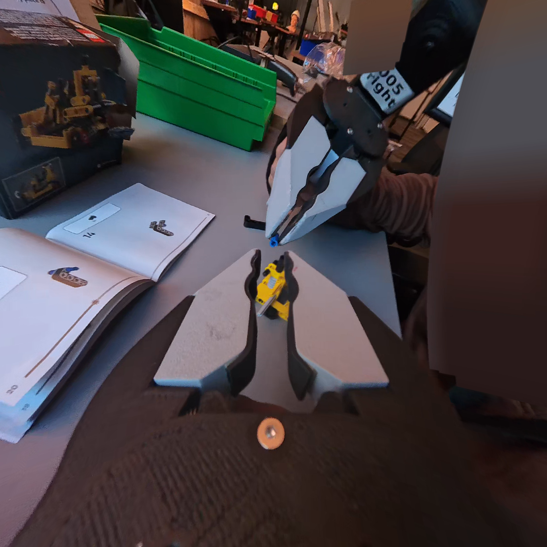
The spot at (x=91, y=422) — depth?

2.2 inches

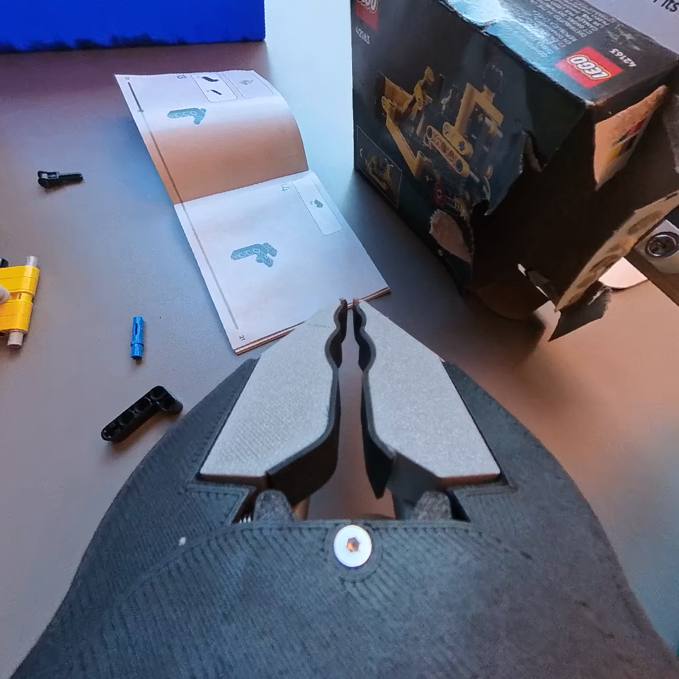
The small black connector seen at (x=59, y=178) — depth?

8.4 inches

